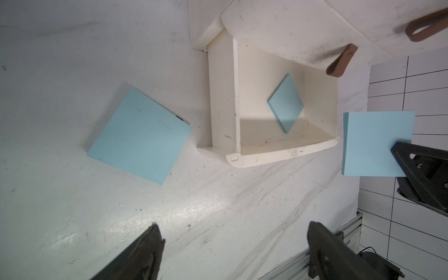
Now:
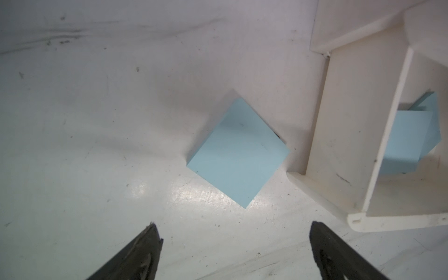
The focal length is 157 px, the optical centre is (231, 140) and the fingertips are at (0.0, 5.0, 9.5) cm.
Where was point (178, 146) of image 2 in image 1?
[73, 139]
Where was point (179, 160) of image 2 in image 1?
[78, 153]
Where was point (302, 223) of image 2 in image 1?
[223, 189]
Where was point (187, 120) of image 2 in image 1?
[80, 114]
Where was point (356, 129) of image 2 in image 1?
[226, 98]
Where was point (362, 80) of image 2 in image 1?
[222, 64]
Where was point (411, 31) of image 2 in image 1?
[228, 28]
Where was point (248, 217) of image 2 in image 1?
[169, 195]
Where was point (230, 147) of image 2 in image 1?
[132, 132]
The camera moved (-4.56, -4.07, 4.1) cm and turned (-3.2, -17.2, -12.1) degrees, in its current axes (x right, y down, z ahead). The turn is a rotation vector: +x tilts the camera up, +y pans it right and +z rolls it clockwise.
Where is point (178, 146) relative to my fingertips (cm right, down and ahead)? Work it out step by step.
Match in image 1: (73, 139)
Lens distortion: small
With the camera's turn undone = (73, 139) rotated by (3.2, 17.2, 12.1) degrees = (150, 109)
Disparity in y = 109 − 146 = -37 px
Pixels from centre = 109 − 140 = -31 px
Depth = (focal length × move down − pixels from centre × move ahead) / disparity = (157 × (-4.07) − (-31) × 4.1) / (-37) = (-638.99 − (-127.1)) / (-37) = -511.89 / (-37) = 13.8 cm
Right of the camera = (x − centre x) × depth / focal length = (178 − 231) × 13.8 / 157 = -4.7 cm
Down from the camera = (y − centre y) × depth / focal length = (146 − 140) × 13.8 / 157 = 0.5 cm
Offset = (right, down, depth) − fingertips = (-4.7, 0.5, 13.8) − (0.0, 5.0, 9.5) = (-4.7, -4.5, 4.3) cm
Between the fingers? no
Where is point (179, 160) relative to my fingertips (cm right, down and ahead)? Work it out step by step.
Match in image 1: (78, 153)
Lens distortion: small
With the camera's turn undone = (78, 153) rotated by (3.2, 17.2, 12.1) degrees = (152, 121)
Disparity in y = 121 − 160 = -39 px
Pixels from centre = 121 − 140 = -19 px
Depth = (focal length × move down − pixels from centre × move ahead) / disparity = (157 × (-4.07) − (-19) × 4.1) / (-39) = (-638.99 − (-77.9)) / (-39) = -561.09 / (-39) = 14.4 cm
Right of the camera ≈ -4.7 cm
Down from the camera ≈ 1.7 cm
Offset = (right, down, depth) − fingertips = (-4.7, 1.7, 14.4) − (0.0, 5.0, 9.5) = (-4.7, -3.3, 4.9) cm
Between the fingers? no
